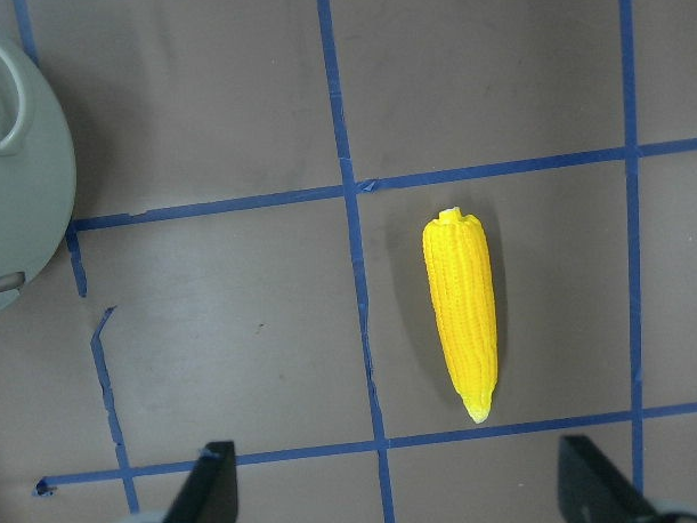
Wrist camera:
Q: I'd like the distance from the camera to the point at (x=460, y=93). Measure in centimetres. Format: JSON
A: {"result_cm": 42.8}
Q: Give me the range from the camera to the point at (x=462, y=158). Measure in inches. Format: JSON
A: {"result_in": 17.3}
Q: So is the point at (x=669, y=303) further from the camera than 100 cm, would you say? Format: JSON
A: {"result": false}
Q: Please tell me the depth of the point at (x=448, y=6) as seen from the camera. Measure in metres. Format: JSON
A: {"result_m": 0.416}
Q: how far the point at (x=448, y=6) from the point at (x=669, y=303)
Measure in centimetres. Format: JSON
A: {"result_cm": 31.5}
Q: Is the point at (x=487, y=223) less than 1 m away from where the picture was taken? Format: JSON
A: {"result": true}
